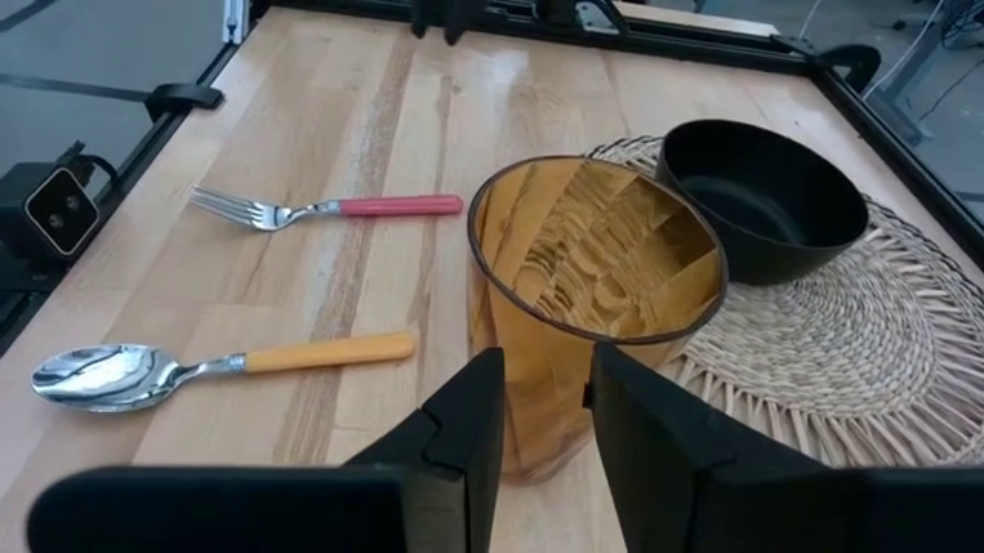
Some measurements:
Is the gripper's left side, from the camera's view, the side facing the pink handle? Yes.
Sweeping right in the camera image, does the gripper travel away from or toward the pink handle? Away from.
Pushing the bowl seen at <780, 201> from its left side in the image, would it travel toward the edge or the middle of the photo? The edge.
